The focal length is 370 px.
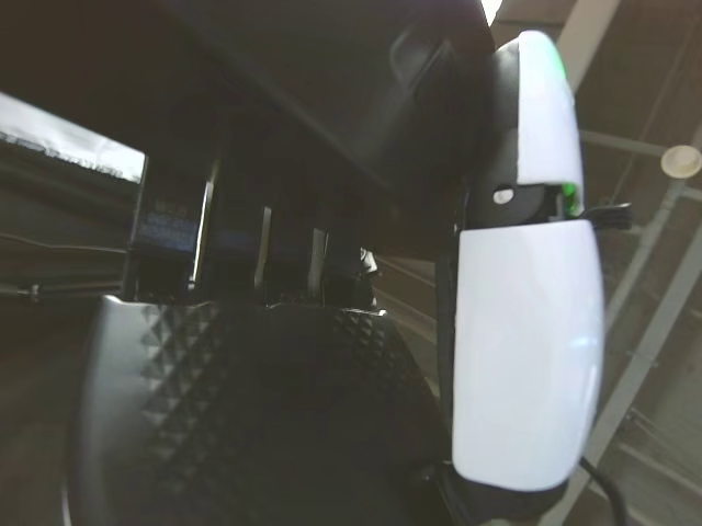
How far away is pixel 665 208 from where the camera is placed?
1.965m

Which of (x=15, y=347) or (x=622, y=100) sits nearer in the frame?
(x=15, y=347)

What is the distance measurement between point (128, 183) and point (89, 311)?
232 millimetres

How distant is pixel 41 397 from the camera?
41.2 centimetres

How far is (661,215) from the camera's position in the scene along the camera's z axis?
197.0cm

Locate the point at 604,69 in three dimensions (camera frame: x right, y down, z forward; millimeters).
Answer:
(1479, -1340, 2162)

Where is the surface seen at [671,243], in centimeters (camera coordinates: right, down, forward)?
(175.2, -25.6, 201.4)

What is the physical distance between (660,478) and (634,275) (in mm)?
1213

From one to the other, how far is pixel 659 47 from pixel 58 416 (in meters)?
3.136

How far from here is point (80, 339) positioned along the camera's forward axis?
49.1 centimetres

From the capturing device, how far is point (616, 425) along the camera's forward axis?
6.794ft

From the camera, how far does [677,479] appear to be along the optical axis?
2.019 m

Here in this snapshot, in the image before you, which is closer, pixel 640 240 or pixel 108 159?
pixel 108 159

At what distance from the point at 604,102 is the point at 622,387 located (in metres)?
1.713

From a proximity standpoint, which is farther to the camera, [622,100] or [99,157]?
[622,100]

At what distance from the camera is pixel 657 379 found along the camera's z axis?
6.858 feet

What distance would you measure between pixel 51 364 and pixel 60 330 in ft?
0.167

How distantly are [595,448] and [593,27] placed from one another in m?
2.362

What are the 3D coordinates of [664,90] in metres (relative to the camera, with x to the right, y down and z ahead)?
(1.785, -1.177, 2.079)

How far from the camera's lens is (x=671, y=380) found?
2.052 m

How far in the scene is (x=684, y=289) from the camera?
1.960 meters
